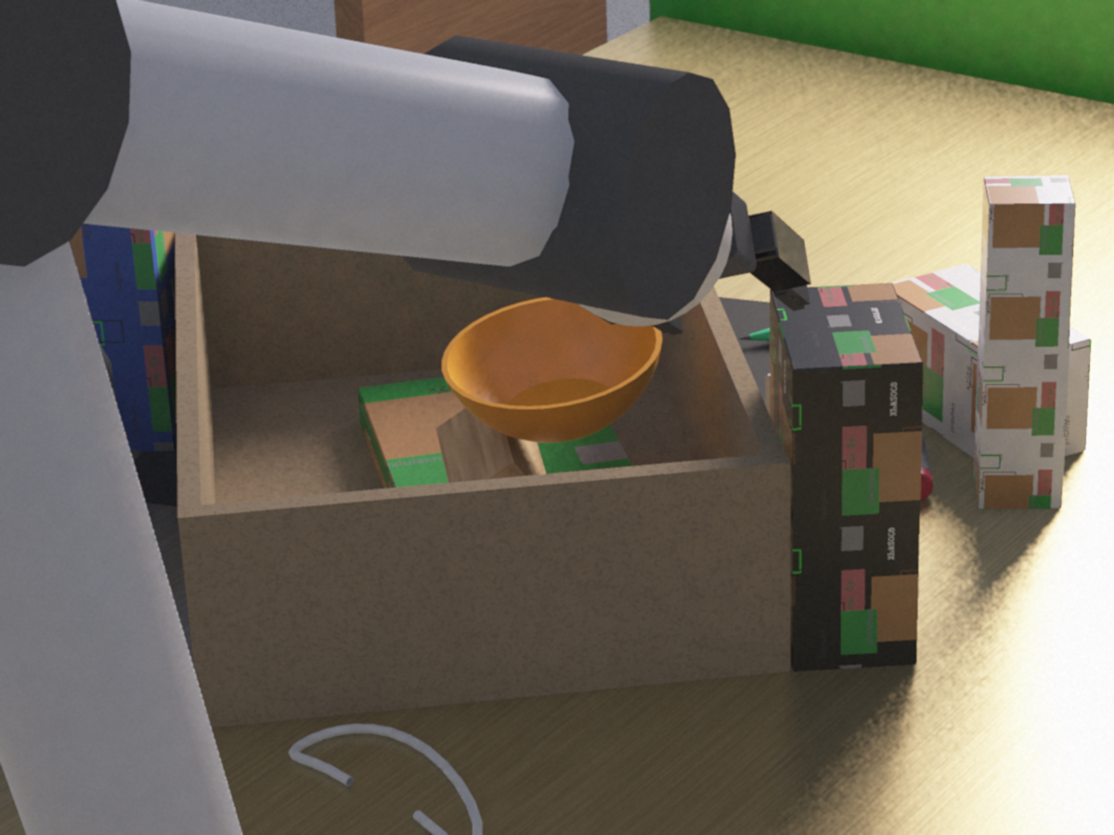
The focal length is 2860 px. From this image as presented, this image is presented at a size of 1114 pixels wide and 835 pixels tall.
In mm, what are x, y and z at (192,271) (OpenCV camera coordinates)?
(-210, -84, 1649)

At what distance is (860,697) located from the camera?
1436mm

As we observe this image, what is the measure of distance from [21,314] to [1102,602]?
83.3 cm

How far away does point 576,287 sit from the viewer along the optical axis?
3.334 ft

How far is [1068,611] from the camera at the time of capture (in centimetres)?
150.3

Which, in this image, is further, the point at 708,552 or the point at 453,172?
the point at 708,552

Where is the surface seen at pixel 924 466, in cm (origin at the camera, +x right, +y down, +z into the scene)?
(20.8, 2.8, 162.1)

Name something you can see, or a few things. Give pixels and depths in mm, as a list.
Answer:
- bowl (550, 369): 1581 mm

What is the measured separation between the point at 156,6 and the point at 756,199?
1203 mm

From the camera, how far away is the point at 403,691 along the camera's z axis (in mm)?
1437

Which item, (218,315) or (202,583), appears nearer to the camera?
(202,583)

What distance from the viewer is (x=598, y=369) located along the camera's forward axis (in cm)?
157.3

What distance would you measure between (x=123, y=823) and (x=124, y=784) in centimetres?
1.6

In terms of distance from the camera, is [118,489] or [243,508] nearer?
[118,489]

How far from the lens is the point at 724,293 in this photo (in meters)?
1.888

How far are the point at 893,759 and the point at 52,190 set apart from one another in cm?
70.4

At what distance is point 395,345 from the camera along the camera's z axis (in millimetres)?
1781

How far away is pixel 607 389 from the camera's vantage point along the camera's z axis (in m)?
1.562
